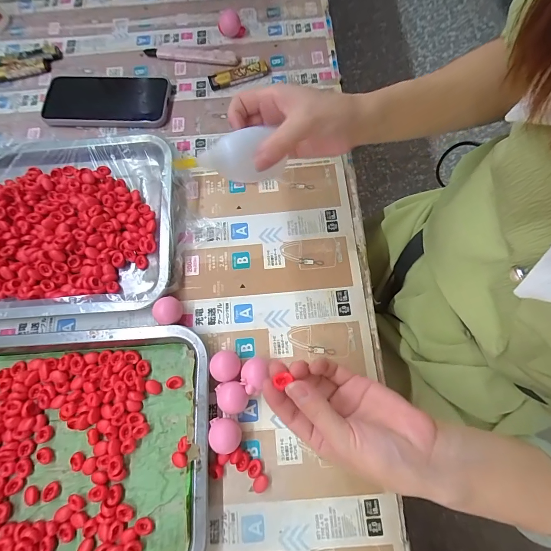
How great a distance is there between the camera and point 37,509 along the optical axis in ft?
0.95

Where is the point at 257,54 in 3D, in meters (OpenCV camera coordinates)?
(-0.026, -0.315, 0.450)

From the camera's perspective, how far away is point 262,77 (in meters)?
0.43

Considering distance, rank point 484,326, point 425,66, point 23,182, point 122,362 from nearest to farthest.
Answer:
point 484,326
point 122,362
point 23,182
point 425,66

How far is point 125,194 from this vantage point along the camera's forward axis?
0.37 meters

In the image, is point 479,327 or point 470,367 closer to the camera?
point 479,327

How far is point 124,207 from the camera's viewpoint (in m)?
0.36

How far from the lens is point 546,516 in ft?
0.66

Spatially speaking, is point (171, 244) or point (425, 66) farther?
point (425, 66)

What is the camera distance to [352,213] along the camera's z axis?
368 mm

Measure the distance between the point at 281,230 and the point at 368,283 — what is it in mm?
113

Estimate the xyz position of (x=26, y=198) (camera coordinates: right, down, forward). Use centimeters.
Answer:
(-29.2, -9.0, 37.2)

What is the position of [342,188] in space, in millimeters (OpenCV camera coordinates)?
(79, -103, 377)

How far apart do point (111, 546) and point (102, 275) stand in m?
0.25

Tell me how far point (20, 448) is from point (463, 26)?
2.08 meters

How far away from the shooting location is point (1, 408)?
0.31 metres

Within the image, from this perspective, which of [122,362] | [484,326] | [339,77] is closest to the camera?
[484,326]

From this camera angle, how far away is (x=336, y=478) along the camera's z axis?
285 mm

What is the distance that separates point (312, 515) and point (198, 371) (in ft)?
0.53

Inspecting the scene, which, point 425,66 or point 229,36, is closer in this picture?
point 229,36

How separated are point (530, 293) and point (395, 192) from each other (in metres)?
1.14

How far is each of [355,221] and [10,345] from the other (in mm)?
384

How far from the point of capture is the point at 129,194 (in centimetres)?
36.9
